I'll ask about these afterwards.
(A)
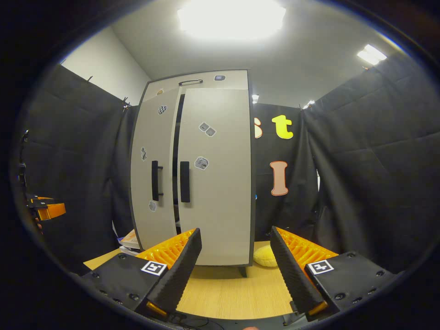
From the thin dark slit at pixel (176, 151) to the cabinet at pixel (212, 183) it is 18.6 centimetres.
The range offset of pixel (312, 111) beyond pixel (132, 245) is 51.6 centimetres.
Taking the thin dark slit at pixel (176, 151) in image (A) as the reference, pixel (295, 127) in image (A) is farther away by 75.1 centimetres.
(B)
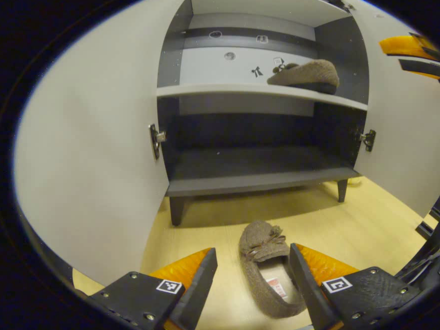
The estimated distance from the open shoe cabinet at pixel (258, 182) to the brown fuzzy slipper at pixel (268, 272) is 18.9 centimetres.
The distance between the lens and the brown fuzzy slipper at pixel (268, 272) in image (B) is 20.4 centimetres.
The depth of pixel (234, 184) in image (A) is 51.1 centimetres.
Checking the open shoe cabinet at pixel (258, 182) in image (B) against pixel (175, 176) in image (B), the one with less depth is the open shoe cabinet at pixel (258, 182) in image (B).
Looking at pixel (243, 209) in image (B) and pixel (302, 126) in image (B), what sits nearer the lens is pixel (243, 209) in image (B).
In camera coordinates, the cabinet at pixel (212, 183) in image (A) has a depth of 50.3 centimetres.
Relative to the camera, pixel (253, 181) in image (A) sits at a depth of 51.7 centimetres.
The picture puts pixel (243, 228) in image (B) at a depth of 31.6 centimetres.
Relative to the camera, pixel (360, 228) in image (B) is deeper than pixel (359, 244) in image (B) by 4.2 centimetres.
